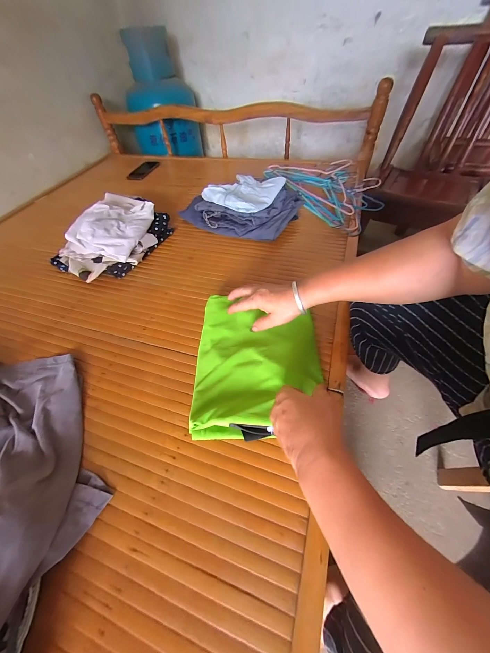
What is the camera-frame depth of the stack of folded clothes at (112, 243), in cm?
61.8
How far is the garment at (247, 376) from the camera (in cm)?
39.8
